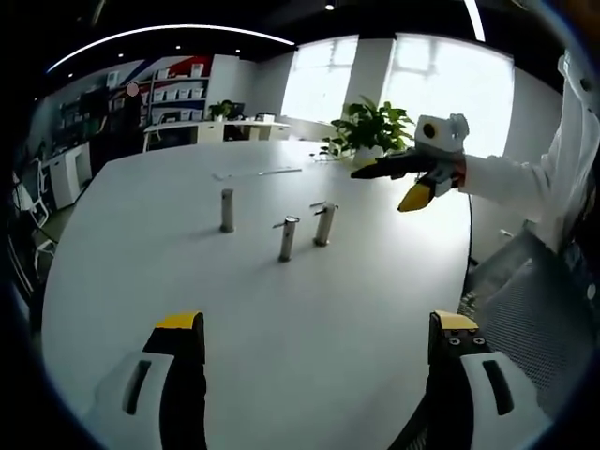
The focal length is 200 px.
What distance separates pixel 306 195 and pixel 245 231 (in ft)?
0.682

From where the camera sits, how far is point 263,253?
268mm

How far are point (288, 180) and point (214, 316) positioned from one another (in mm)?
436

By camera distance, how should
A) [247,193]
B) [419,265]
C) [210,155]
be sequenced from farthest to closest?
1. [210,155]
2. [247,193]
3. [419,265]

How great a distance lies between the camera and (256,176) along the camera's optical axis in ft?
1.716

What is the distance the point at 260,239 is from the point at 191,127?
2.860m

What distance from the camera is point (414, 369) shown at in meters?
0.150

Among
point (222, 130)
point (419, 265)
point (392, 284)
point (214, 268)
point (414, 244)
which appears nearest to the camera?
point (214, 268)

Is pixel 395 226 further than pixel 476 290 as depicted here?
Yes

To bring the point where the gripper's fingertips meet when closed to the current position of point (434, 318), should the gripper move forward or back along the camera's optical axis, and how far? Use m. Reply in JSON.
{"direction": "back", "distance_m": 0.023}

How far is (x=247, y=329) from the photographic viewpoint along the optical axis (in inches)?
6.64

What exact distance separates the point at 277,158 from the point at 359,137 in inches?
15.04

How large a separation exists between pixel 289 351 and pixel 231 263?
134mm

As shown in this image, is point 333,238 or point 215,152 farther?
point 215,152

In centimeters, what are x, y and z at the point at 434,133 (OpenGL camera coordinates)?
(17.5, 13.7, -22.3)

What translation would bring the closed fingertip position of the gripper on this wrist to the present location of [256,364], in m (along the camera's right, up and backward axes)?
(-0.053, -0.061, -0.025)

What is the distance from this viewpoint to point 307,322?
7.53 inches

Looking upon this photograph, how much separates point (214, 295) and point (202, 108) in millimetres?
5257

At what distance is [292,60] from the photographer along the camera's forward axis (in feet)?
10.374

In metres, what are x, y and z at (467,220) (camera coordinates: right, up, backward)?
(0.636, 0.033, -0.637)

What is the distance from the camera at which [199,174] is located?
0.476 metres

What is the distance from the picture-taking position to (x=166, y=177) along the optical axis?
0.428 meters

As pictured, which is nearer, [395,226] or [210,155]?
[395,226]

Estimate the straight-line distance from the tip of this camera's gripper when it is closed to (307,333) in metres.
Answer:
0.080

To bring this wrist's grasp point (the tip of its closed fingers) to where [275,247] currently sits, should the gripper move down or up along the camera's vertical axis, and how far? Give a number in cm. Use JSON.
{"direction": "up", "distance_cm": 3.1}

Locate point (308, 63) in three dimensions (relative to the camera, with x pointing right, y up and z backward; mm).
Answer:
(-79, 3312, -2956)

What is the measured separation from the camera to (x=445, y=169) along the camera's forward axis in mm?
231
